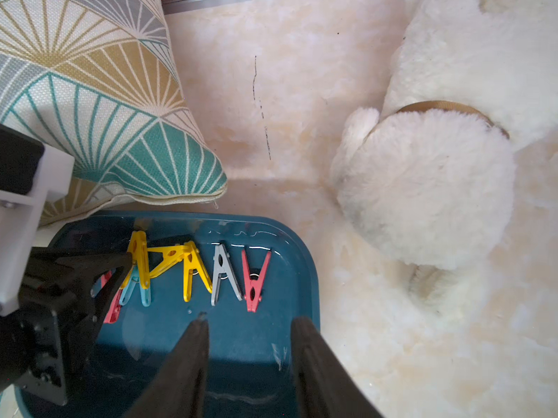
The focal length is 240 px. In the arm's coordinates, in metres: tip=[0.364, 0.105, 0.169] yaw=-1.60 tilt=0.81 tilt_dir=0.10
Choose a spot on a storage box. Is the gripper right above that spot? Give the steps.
Storage box: pixel (158, 335)
Where the gripper would land: (269, 311)
Gap right in the image ≈ -0.115 m
Gap up in the image ≈ -0.023 m
Image right, in the arm's axes = (cos(yaw), sin(yaw)) = (cos(-1.60), sin(-1.60)) = (-0.029, -1.000)
Image up, in the arm's axes = (-sin(yaw), cos(yaw)) = (1.000, -0.029)
Move = gap right × image right + gap up × image up = -0.115 × (-0.029, -1.000) + (-0.023) × (1.000, -0.029) = (-0.020, 0.116) m
New position = tip + move = (0.364, 0.105) + (-0.020, 0.116) = (0.344, 0.221) m
Distance to move = √((-0.020)² + 0.116²) = 0.118 m
Lined up (within 0.02 m)? 0.118 ≥ 0.02, so no
